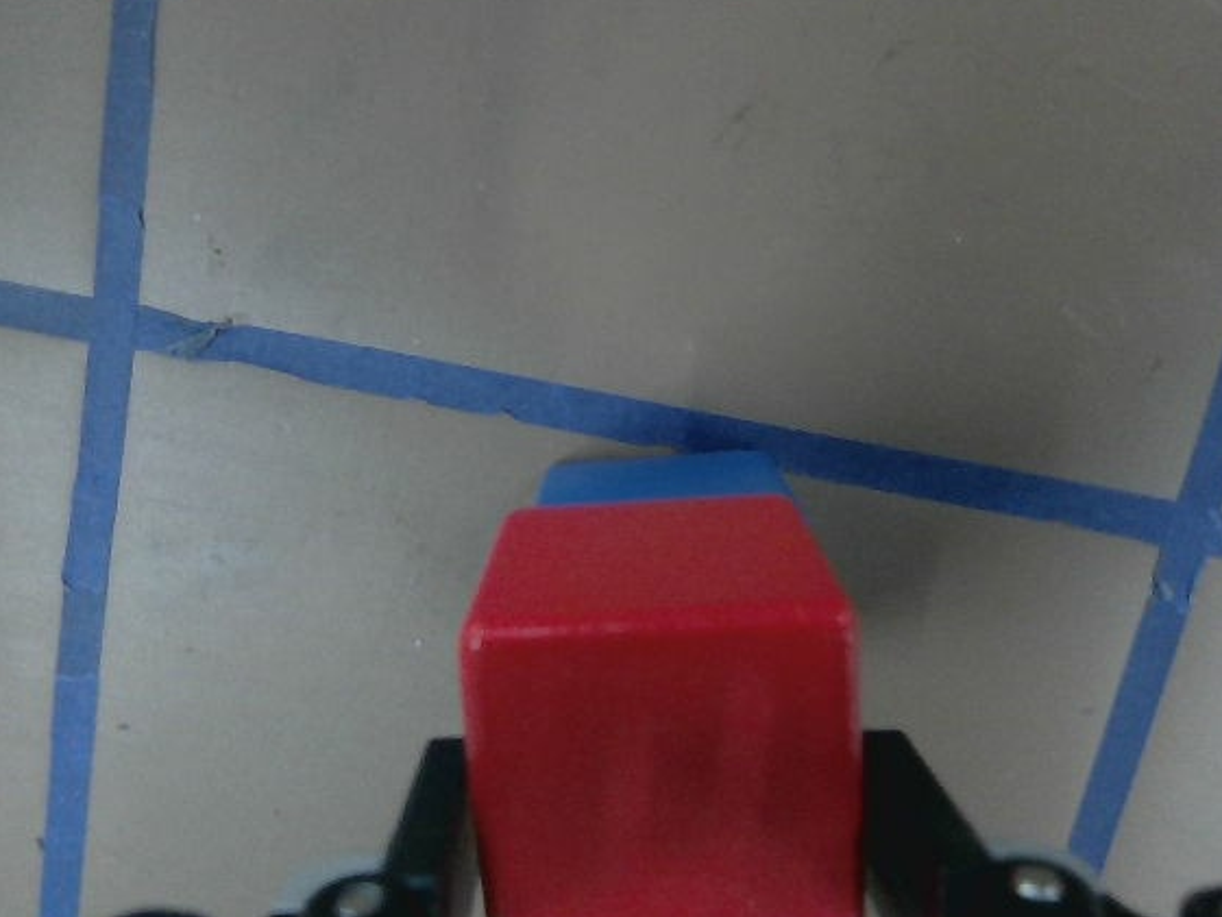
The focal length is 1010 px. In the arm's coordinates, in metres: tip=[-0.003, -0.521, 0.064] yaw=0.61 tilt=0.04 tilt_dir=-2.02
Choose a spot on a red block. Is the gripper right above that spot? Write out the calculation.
Red block: pixel (663, 735)
Going straight down, the gripper lands at: (662, 785)
Error right in the image ≈ 0.000 m
Error up in the image ≈ 0.021 m
Image right, in the arm's axes = (cos(yaw), sin(yaw)) = (cos(0.61), sin(0.61)) = (0.820, 0.573)
Image up, in the arm's axes = (-sin(yaw), cos(yaw)) = (-0.573, 0.820)
Move = error right × image right + error up × image up = 0.000 × (0.820, 0.573) + 0.021 × (-0.573, 0.820) = (-0.012, 0.017) m
Target = tip + move = (-0.003, -0.521) + (-0.012, 0.017) = (-0.015, -0.504) m
Length of the move = √((-0.012)² + 0.017²) = 0.021 m
Lined up (within 0.02 m)? 0.021 ≥ 0.02, so no
